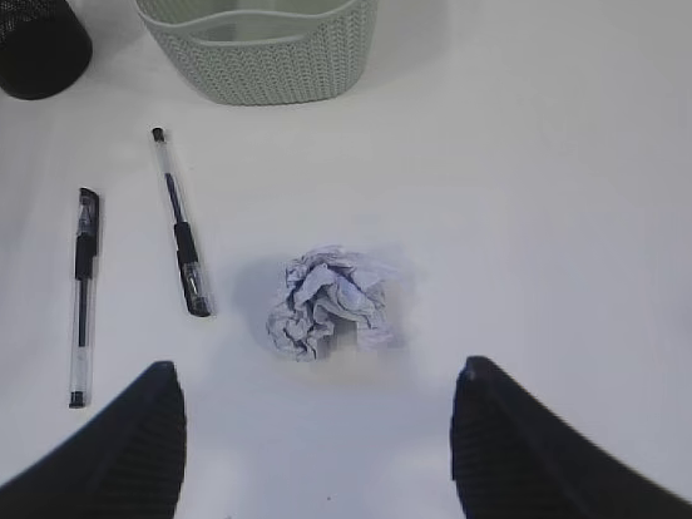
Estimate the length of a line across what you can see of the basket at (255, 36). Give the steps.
True size ≈ 13.5 cm
Edges: (154, 38), (371, 38)
Size in the image = 371 − 154 = 217 px
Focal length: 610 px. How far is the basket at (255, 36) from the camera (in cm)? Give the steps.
Depth = focal length × true size / size in the image = 610 × 13.5 / 217 = 37.9 cm
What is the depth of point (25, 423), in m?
0.368
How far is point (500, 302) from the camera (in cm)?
35.7
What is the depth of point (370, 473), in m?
0.329
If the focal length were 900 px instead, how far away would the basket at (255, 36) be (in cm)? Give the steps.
Depth = focal length × true size / size in the image = 900 × 13.5 / 217 = 56.0 cm
